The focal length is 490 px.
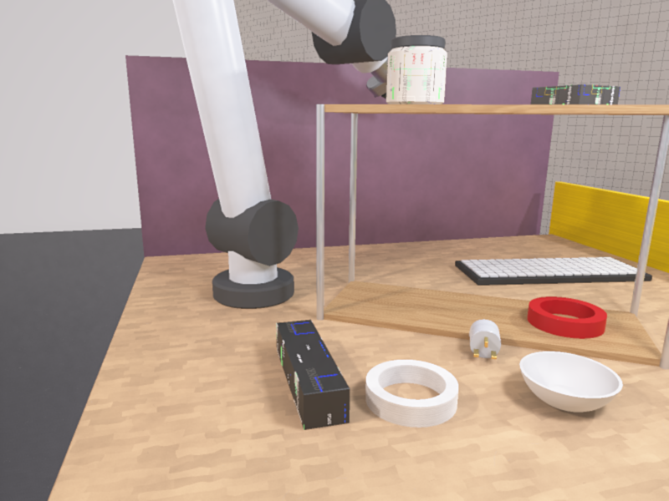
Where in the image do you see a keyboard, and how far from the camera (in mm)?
(548,270), 988 mm

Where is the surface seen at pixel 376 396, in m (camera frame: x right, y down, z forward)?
(0.045, 0.155, 0.525)

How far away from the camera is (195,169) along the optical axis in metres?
1.17

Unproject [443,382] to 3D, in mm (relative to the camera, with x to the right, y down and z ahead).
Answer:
(124, 149, 561)

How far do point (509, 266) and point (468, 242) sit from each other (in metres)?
0.27

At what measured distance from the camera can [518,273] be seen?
970mm

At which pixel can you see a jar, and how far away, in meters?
[416,70], 0.698 meters

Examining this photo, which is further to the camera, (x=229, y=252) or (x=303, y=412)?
(x=229, y=252)

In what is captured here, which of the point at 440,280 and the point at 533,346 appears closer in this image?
the point at 533,346

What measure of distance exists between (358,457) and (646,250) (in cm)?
58.1

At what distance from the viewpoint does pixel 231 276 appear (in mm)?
855

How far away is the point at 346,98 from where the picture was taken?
4.000ft

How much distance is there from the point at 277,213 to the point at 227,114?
173 millimetres

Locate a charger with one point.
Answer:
(485, 339)

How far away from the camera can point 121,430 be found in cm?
50.1

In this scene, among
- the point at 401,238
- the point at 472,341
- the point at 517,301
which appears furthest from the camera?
the point at 401,238

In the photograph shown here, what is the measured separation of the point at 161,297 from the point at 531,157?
1.06m

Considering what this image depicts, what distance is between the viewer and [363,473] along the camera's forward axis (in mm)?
444

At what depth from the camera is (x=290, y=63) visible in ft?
3.82

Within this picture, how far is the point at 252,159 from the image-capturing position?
0.78 m
